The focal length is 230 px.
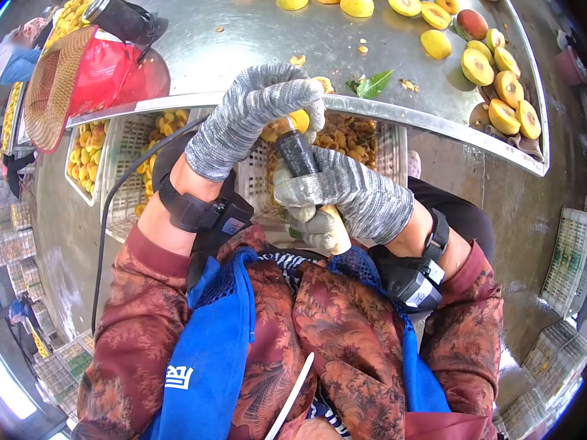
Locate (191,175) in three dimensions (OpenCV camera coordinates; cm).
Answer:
(-8.8, -3.8, 17.9)

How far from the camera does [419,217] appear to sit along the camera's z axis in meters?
0.19

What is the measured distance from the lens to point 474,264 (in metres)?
0.18

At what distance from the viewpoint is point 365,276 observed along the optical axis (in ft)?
1.04

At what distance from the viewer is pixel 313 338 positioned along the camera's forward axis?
19.0 cm

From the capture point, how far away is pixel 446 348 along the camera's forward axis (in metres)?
0.16

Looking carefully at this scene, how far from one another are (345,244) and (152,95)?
443 mm

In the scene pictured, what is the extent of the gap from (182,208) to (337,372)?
7.61 inches

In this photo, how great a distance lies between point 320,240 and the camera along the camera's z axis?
180 mm

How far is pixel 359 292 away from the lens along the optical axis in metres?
0.23

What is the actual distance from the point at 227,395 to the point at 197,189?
16.8 cm

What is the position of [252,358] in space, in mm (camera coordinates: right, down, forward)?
(-30, 106, 146)

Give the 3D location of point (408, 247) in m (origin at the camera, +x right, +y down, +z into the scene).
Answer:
(0.115, 0.028, 0.204)

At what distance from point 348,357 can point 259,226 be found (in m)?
0.27

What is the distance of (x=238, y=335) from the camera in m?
0.15

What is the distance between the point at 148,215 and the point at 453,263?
0.31 meters

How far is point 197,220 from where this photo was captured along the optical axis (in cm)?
20.4
